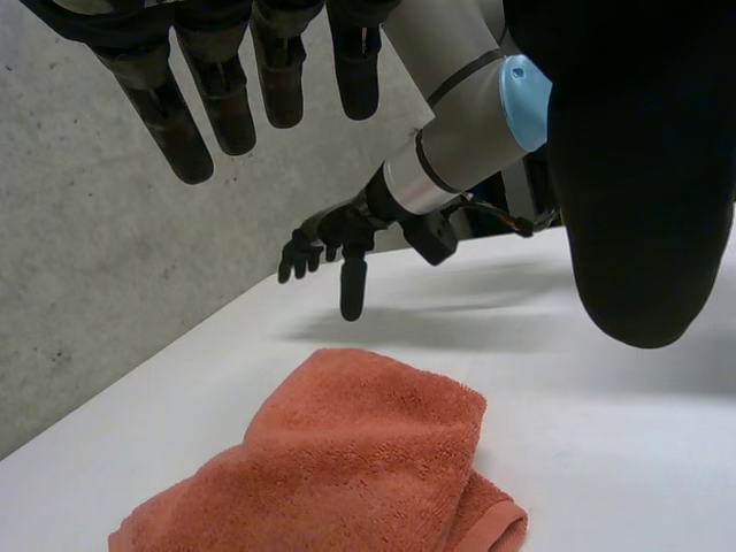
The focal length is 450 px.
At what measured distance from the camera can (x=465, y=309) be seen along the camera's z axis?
1.672 feet

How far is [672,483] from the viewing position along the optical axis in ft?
0.779

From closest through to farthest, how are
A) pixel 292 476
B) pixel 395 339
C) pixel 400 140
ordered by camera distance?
pixel 292 476, pixel 395 339, pixel 400 140

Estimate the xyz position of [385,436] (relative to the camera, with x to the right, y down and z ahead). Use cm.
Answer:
(1.0, 9.3, 26.9)

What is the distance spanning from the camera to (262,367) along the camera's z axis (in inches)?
21.36

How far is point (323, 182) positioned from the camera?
1.153 meters

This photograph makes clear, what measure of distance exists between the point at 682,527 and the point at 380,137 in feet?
4.411

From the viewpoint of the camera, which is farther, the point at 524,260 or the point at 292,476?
the point at 524,260

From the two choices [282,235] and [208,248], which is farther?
[282,235]

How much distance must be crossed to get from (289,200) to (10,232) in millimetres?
550

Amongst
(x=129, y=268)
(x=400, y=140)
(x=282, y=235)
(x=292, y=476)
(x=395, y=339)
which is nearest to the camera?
(x=292, y=476)

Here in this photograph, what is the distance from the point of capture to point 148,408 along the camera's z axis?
54.2cm

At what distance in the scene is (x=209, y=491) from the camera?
0.272 m

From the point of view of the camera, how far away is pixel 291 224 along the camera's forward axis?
1.036 meters

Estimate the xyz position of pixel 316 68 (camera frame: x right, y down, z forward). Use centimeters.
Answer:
(-13.7, -55.2, 117.3)

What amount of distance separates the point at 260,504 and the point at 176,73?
797 mm

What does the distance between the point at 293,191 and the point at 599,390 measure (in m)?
0.857

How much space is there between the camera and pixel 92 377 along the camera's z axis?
0.646m

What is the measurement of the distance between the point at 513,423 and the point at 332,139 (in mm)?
1024

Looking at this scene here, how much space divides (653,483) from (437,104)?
0.282m

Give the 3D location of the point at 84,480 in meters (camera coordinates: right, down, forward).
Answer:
(-0.280, 0.197, 0.440)

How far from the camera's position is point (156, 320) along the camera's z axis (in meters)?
0.737

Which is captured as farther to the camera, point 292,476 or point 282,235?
point 282,235
